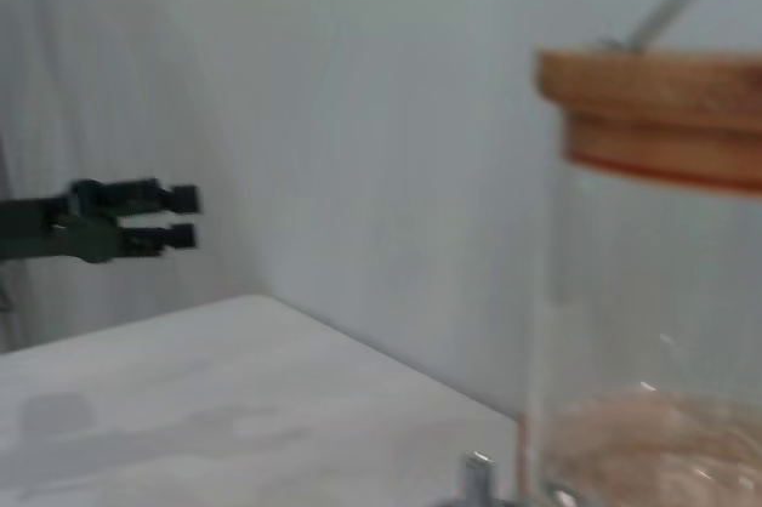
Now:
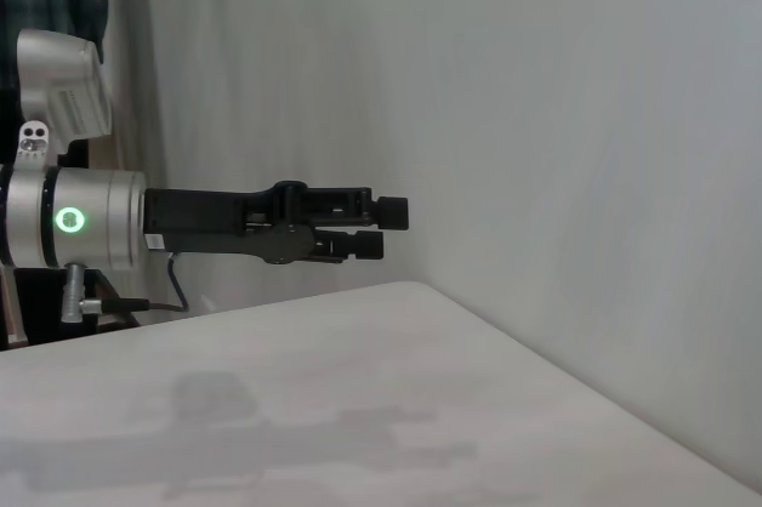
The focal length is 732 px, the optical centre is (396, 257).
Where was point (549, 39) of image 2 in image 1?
[343, 72]
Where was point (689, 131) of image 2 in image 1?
[451, 140]
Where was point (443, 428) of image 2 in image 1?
[278, 410]
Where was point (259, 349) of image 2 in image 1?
[107, 366]
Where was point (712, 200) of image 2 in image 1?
[473, 194]
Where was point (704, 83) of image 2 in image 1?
[456, 101]
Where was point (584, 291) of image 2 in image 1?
[394, 282]
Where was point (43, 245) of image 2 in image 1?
out of view
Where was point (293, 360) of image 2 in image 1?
[140, 372]
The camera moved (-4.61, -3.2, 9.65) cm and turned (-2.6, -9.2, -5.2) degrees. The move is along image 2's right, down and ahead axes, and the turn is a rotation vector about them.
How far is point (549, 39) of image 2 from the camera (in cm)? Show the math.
Match in image 1: (343, 72)
Lens distortion: small
With the camera's turn undone = (343, 72) rotated by (2.6, 9.2, 5.2) degrees = (480, 37)
Shift in x = 480 - 549 = -69 px
Pixels from centre = 480 - 396 = 84 px
Depth = (focal length * move right - pixels from centre * move ahead) / shift = (732 * (-4.61) - 84 * 9.65) / (-69) = (-3374.52 - 810.6) / (-69) = -4185.12 / (-69) = 60.7 cm
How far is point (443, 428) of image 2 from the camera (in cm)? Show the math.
Match in image 1: (278, 410)
Lens distortion: small
With the camera's turn undone = (278, 410) rotated by (2.6, 9.2, 5.2) degrees = (385, 368)
Shift in y = 368 - 428 = -60 px
Pixels from centre = 368 - 257 = 111 px
Depth = (focal length * move down - pixels from centre * move ahead) / shift = (732 * (-3.2) - 111 * 9.65) / (-60) = (-2342.4 - 1071.15) / (-60) = -3413.55 / (-60) = 56.9 cm
